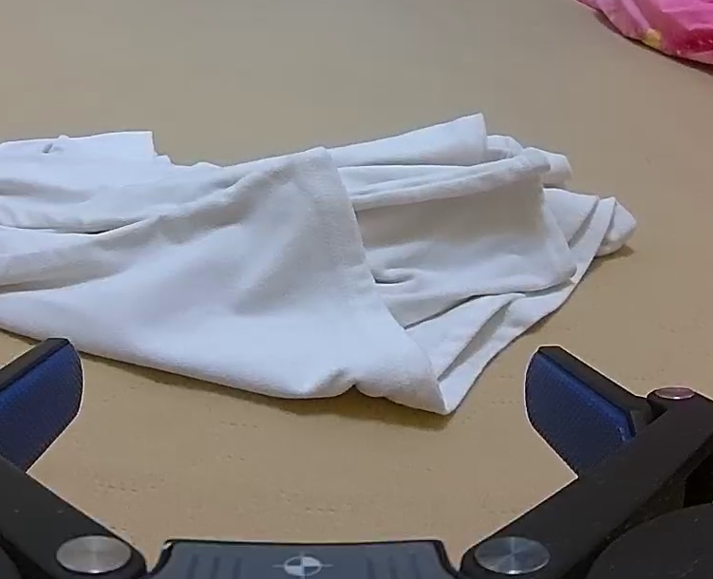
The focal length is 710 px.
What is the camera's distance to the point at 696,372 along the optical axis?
380mm

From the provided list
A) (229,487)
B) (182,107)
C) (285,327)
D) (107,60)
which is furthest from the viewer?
(107,60)

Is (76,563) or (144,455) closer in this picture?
(76,563)

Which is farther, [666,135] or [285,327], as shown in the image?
[666,135]

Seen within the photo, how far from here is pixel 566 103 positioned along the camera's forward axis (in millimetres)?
772

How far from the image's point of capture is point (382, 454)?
1.056 ft

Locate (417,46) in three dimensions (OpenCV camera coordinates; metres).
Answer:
(0.087, -0.332, 0.945)

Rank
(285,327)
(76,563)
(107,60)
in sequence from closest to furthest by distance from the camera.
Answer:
(76,563) → (285,327) → (107,60)

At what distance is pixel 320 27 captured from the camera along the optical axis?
1006 mm

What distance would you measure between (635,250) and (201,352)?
0.327m

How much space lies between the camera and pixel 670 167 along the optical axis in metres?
0.642

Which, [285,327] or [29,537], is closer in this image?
[29,537]

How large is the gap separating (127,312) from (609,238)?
323 mm

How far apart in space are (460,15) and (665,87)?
41.1 cm

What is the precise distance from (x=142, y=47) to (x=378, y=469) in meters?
0.748

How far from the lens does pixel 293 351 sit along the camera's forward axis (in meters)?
0.347

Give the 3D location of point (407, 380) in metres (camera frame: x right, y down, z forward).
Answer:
(0.024, 0.043, 0.332)

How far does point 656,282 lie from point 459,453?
8.85 inches

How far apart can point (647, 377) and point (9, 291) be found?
0.361 m

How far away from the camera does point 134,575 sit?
58 mm

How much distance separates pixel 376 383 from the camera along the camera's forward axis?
33.3cm

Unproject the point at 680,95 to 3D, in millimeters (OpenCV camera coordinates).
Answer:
(429, -240, 845)

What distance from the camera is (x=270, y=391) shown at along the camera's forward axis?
1.097 ft
